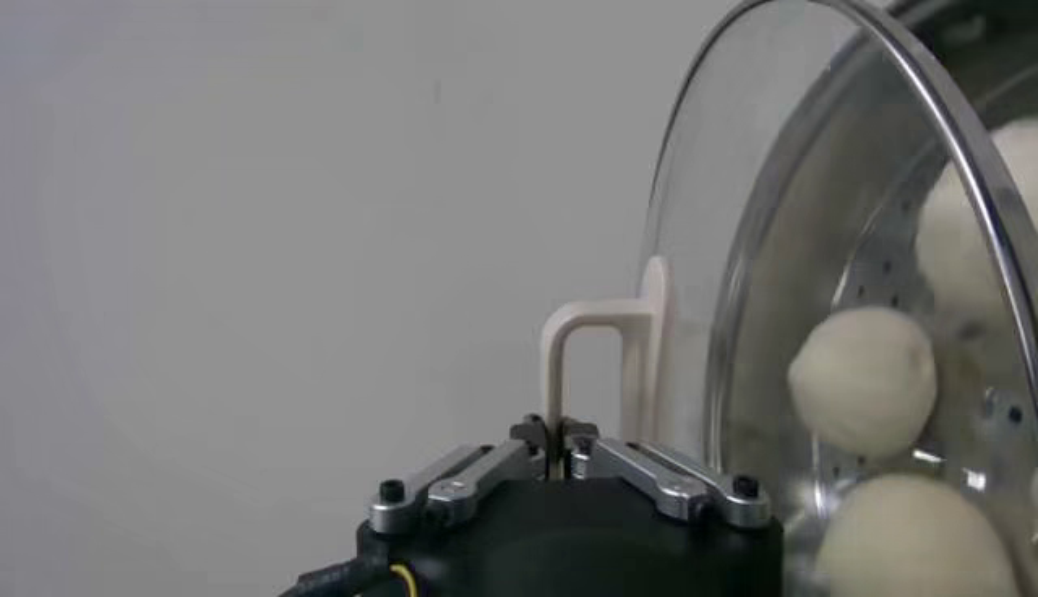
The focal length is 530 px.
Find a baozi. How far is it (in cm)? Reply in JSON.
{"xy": [862, 382], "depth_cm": 25.2}
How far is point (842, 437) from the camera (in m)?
0.263
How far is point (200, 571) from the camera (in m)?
0.565
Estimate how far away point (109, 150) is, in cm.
50.8
